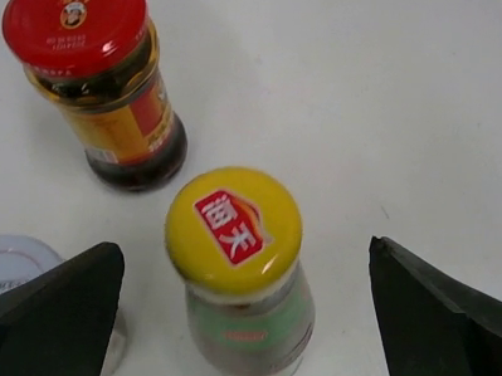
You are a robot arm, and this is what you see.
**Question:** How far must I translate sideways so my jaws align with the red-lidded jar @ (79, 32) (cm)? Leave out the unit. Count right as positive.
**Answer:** -7.4

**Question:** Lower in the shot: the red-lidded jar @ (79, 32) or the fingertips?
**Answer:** the fingertips

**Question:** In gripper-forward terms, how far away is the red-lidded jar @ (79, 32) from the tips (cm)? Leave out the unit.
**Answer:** 11.0

